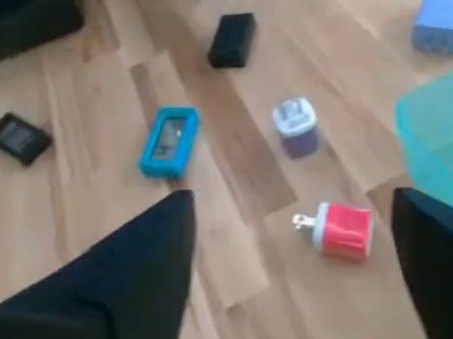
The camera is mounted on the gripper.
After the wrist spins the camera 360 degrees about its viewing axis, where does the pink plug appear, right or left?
Right.
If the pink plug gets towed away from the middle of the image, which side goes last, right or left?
Left.
